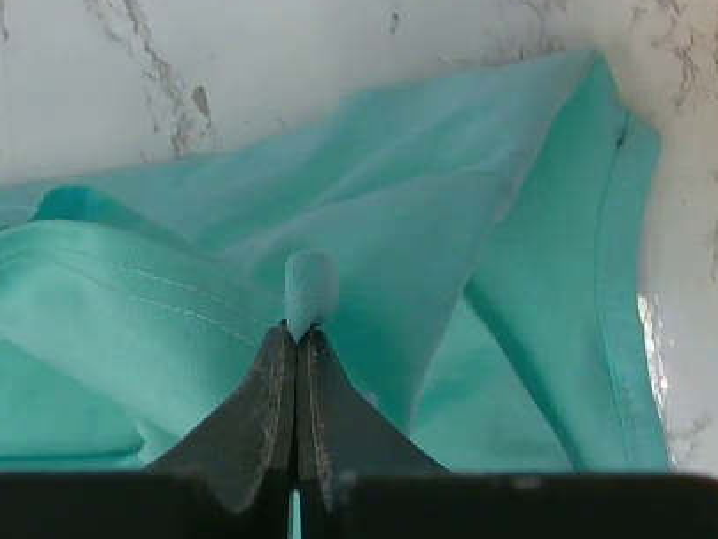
**What's the range from the camera to point (676, 527)? [centimetres]**
3.4 cm.

**depth check: point (647, 362) vs point (172, 481), which is farther**
Point (647, 362).

**What's the depth of point (304, 277) in this frame? [centimetres]**
15.4 cm.

**What's the depth to point (376, 463)? [centimetres]**
8.0 cm.

**Please report the distance between the lens and point (204, 204). [centimetres]**
29.8 cm.

